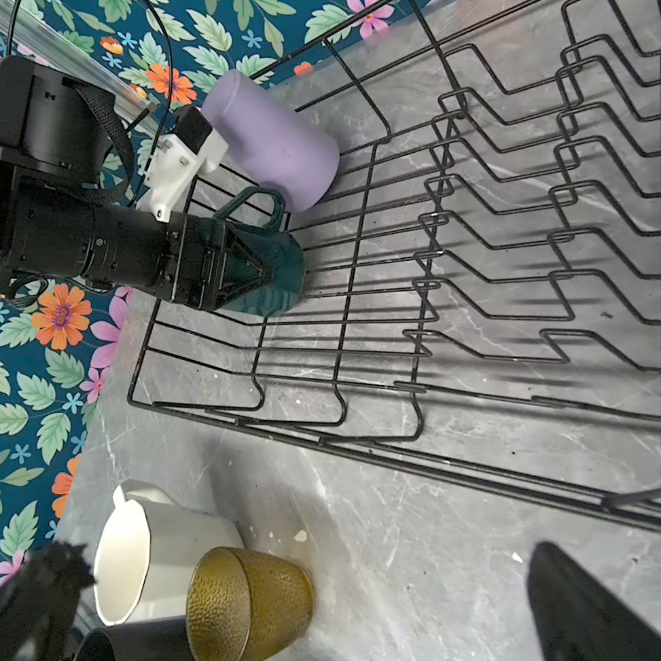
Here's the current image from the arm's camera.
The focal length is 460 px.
Robot, is the lilac tumbler located at (x=273, y=136) under 20cm from your finger tips? True or false?
Answer:
False.
how far is the teal mug located at (x=280, y=261) off the gripper centerline, left or right, in centimetres?
Answer:
0.9cm to the left.
Is the teal mug located at (x=280, y=261) still farther away than 17cm along the line the tool tip is pointing? True or false?
Answer:
True.
